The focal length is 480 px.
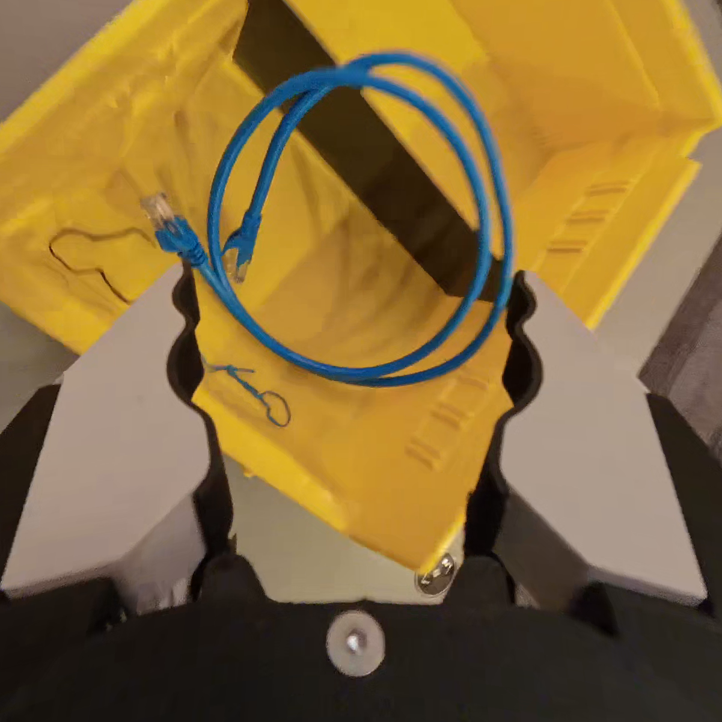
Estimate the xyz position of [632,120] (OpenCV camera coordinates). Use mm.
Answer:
(160, -144, 276)

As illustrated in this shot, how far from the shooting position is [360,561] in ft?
1.060

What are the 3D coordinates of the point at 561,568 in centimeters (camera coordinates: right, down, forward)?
(2.6, 2.6, 6.7)

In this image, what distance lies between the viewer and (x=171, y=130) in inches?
8.83

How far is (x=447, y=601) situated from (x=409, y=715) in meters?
0.014

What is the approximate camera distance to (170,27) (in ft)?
0.472

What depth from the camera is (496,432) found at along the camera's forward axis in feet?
0.268

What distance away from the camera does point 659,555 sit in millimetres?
66

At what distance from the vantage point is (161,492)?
0.231 ft

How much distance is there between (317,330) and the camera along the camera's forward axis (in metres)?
0.278

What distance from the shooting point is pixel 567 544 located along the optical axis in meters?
0.066

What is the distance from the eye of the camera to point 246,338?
0.859 feet

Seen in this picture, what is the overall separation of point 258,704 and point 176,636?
0.011 meters

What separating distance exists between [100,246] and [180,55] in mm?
97

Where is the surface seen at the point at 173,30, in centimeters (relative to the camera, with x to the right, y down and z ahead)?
(-6.2, -10.9, 14.6)
